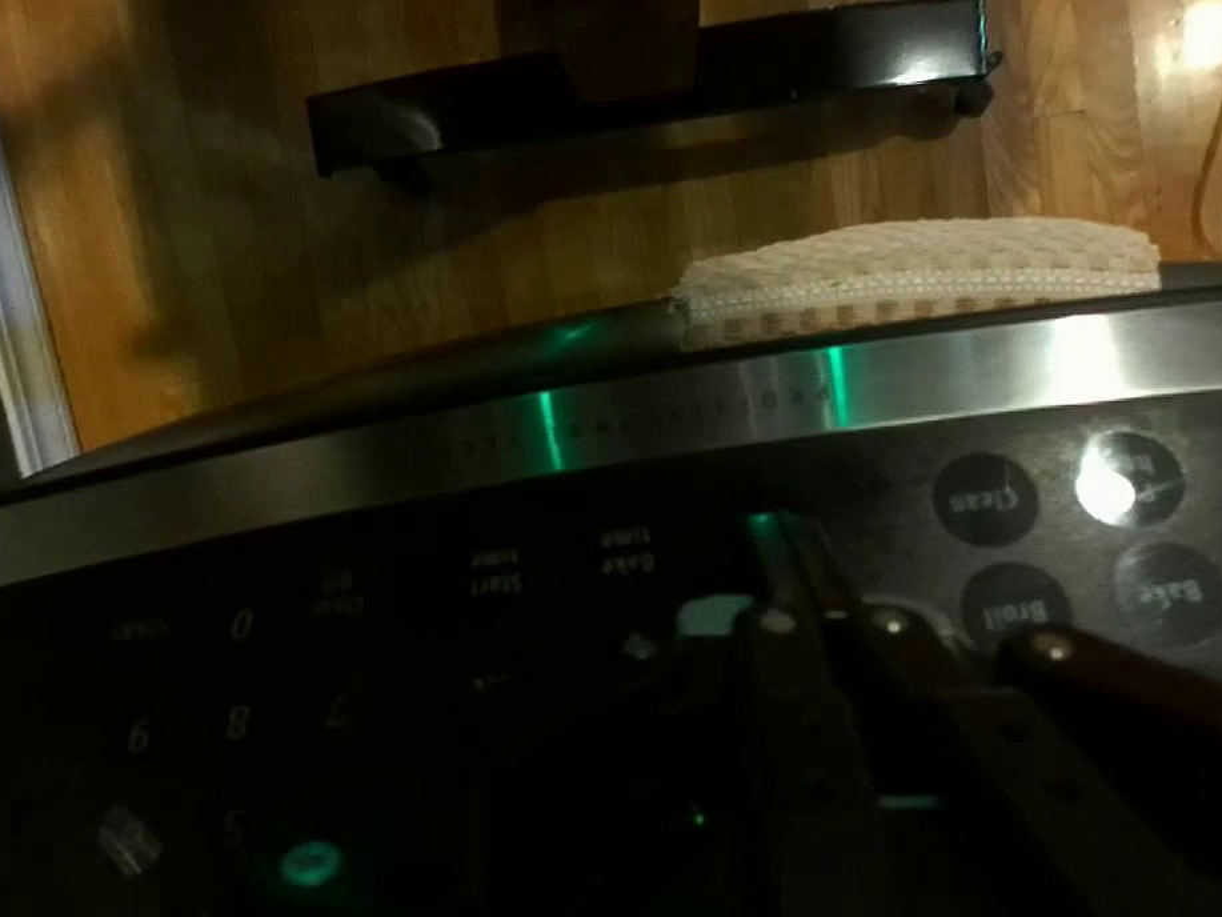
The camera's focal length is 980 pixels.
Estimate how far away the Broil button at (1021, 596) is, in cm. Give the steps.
Physical size: about 1.8 cm
Endpoints: (962, 620), (1058, 582)
Size in the image = sqrt((1058 - 962)^2 + (620 - 582)^2) = 103 px
Distance from the camera = focal length * physical size / size in the image = 980 * 1.8 / 103 = 17.1 cm
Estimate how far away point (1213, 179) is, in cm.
98.0
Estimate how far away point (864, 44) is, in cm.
86.9
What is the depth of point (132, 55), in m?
1.059
